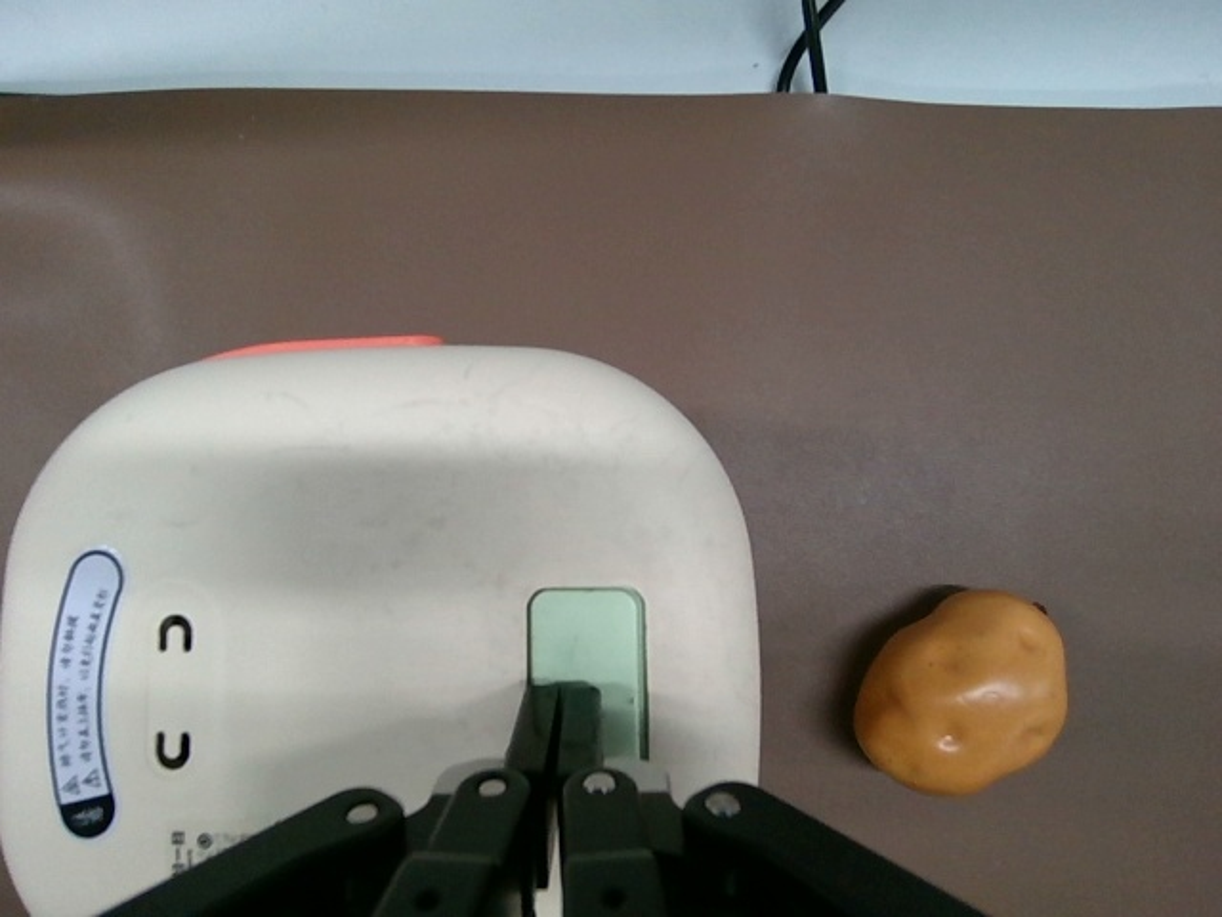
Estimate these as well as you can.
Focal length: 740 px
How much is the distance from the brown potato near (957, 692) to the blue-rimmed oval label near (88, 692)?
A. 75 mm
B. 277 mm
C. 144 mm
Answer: B. 277 mm
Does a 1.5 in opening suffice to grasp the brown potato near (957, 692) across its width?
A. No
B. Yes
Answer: A. No
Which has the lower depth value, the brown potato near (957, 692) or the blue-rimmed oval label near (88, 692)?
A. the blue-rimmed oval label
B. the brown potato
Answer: A. the blue-rimmed oval label
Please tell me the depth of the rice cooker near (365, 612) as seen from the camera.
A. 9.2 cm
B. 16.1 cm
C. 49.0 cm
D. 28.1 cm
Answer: B. 16.1 cm
